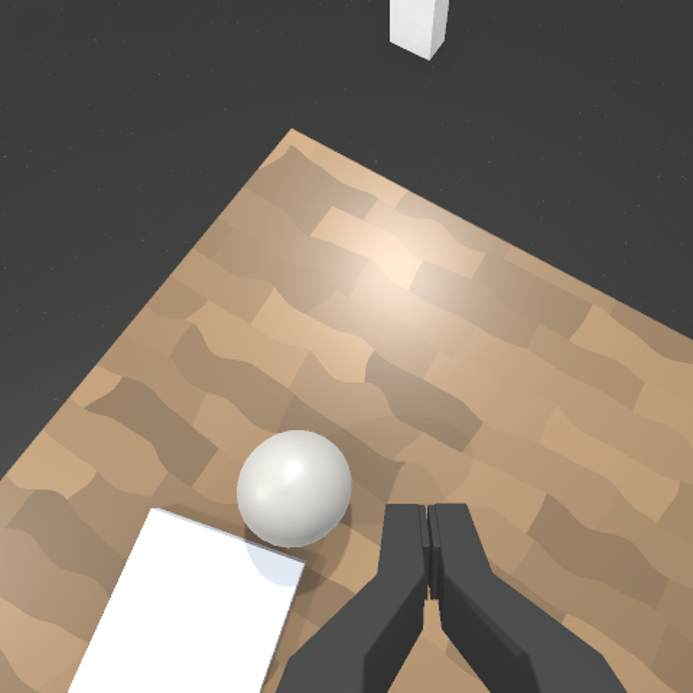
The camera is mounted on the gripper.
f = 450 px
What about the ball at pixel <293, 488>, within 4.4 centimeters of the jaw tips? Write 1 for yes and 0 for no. 0
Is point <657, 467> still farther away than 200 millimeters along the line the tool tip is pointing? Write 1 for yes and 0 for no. 0
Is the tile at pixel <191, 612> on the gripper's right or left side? Left.
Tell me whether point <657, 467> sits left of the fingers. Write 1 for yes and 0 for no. 0
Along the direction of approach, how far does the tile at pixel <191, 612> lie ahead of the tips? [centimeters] 7 centimeters.
